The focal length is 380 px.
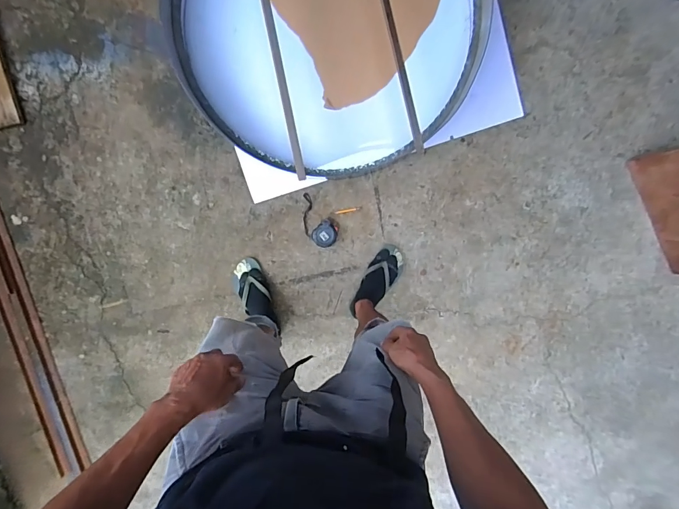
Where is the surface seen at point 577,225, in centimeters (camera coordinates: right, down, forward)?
(79.3, -9.6, 125.3)

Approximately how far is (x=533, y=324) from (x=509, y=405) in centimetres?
31.6

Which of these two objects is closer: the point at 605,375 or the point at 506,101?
the point at 506,101

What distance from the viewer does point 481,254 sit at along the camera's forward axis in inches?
50.13

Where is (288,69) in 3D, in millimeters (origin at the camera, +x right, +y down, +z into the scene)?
(-150, -548, 1109)

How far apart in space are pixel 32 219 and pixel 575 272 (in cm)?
182.5

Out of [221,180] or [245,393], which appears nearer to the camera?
[245,393]

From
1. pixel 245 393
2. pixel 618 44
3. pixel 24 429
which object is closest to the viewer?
pixel 245 393

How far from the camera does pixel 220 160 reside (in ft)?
4.028

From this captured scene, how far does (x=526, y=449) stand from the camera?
137.8 centimetres

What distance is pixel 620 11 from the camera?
116.1 cm

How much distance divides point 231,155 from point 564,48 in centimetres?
109.7

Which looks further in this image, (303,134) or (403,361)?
(303,134)

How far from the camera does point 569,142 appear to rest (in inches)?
47.56

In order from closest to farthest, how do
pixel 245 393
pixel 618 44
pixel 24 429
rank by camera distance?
pixel 245 393, pixel 618 44, pixel 24 429

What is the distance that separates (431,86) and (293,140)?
452mm

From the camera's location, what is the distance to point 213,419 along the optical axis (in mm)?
540

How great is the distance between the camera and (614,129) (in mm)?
1192

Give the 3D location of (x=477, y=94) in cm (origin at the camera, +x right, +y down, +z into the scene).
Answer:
(42.3, -49.4, 115.5)

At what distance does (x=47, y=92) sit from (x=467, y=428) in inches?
59.55

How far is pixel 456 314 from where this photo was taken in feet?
4.251

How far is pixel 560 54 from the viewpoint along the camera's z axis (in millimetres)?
1158

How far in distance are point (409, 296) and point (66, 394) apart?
4.161ft
